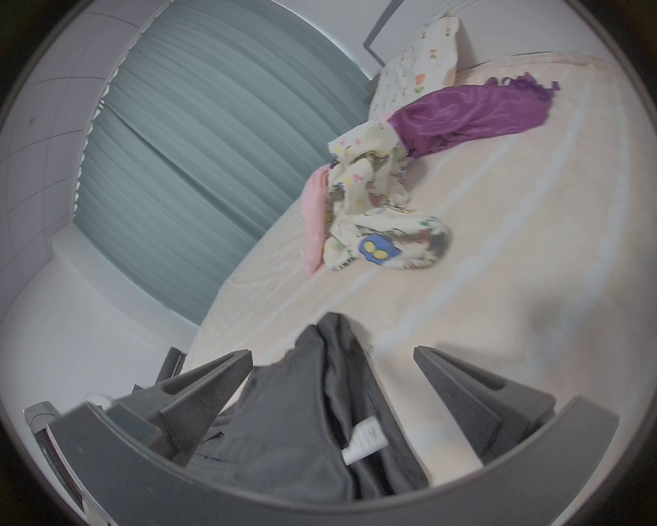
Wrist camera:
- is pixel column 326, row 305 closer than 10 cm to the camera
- no
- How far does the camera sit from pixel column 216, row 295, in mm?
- 1906 mm from the camera.
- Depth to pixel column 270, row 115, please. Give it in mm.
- Somewhere near 1086 mm.
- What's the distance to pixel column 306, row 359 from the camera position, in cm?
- Estimated at 15.4 cm.
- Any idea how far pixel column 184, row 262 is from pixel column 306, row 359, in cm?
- About 211.7 cm apart.
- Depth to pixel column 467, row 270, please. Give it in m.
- 0.114 m.
